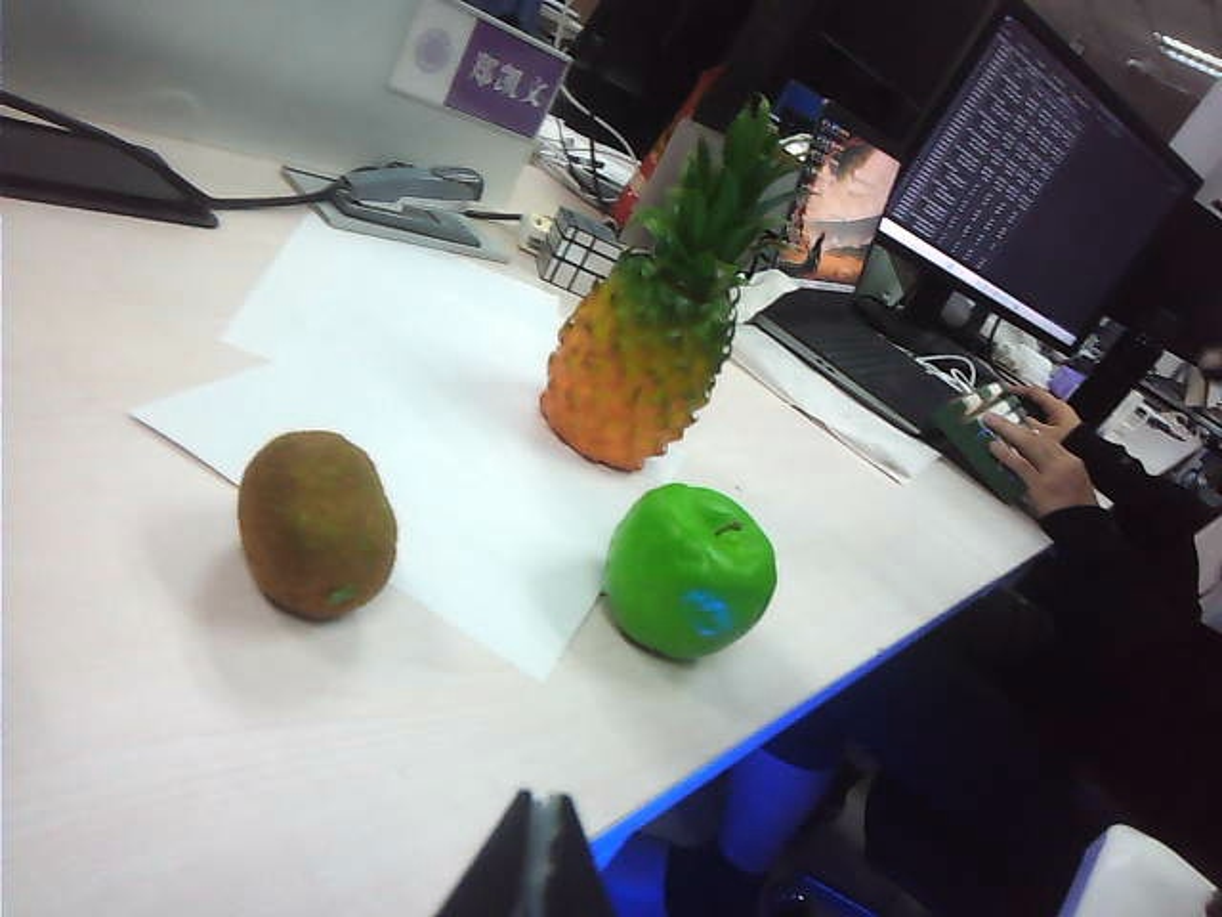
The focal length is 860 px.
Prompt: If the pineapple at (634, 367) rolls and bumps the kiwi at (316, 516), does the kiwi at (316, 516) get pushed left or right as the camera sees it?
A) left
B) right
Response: A

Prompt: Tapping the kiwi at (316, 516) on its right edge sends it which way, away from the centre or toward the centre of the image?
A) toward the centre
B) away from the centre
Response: B

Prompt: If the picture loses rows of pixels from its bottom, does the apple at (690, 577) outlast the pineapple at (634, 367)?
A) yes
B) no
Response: B

